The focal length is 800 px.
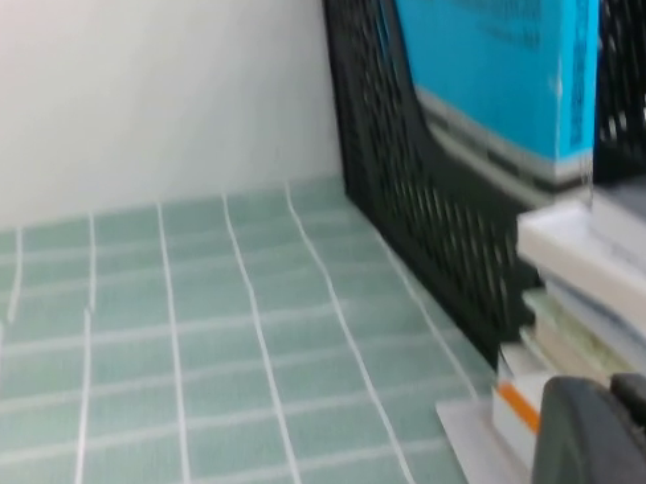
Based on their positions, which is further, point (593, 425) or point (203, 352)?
point (203, 352)

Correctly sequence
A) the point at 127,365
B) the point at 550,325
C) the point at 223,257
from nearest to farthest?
the point at 550,325 < the point at 127,365 < the point at 223,257

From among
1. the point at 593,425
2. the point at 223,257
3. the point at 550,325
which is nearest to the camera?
the point at 593,425

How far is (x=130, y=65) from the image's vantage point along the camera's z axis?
56.6 centimetres

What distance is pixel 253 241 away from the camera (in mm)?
576

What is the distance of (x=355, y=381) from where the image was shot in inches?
17.19

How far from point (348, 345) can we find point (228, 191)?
21.6cm

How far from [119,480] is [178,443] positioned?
3.3 centimetres

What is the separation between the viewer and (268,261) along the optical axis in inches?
21.72

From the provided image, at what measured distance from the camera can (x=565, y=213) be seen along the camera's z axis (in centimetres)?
32.3

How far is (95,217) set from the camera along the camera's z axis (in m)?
0.620

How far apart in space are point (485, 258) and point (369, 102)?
0.144 metres

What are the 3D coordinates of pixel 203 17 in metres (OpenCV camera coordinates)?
(-0.084, -0.158, 0.562)

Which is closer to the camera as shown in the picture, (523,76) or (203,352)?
(523,76)

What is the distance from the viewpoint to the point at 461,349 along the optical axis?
0.455 metres

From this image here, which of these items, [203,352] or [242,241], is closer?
[203,352]

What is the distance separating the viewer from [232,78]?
58.9 centimetres

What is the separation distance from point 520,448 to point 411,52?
0.212 metres

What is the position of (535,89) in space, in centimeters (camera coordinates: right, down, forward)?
(8.6, -6.2, 33.2)

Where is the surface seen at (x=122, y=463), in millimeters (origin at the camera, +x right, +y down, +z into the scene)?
(-97, 108, 391)

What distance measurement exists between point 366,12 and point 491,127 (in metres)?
0.136

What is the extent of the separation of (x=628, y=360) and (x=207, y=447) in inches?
8.07

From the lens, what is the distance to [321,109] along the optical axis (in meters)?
0.617
